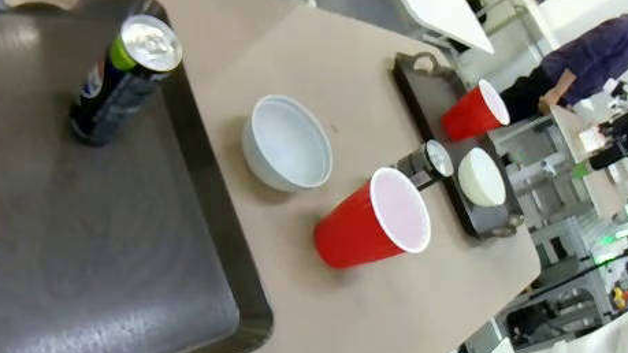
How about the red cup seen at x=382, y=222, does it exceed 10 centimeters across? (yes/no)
no
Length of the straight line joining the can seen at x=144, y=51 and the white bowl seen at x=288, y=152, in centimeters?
26.7 centimeters
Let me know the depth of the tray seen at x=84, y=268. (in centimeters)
34.4 centimeters
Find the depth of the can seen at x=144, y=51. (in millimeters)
319 millimeters
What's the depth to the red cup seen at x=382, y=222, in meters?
0.520 meters
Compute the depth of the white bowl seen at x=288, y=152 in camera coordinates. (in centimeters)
57.3 centimeters
